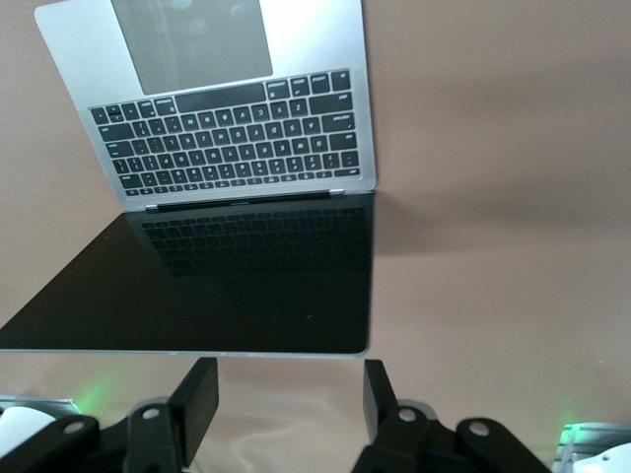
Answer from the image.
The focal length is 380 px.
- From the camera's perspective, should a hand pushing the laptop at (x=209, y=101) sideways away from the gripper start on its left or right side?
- right
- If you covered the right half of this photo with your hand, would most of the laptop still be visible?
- yes
